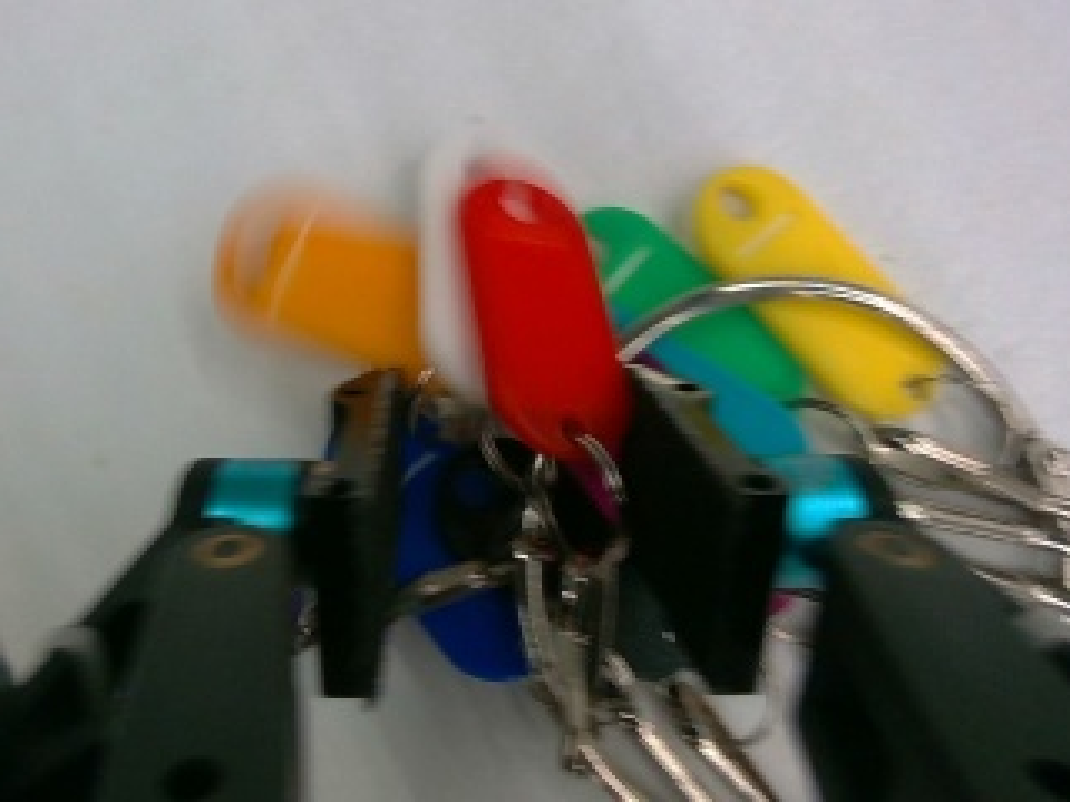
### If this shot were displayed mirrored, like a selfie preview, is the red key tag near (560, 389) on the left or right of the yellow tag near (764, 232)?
Right

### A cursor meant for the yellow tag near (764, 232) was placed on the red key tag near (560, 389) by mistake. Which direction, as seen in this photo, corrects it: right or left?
Right

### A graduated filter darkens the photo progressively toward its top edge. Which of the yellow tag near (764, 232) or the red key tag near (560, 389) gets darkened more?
The yellow tag

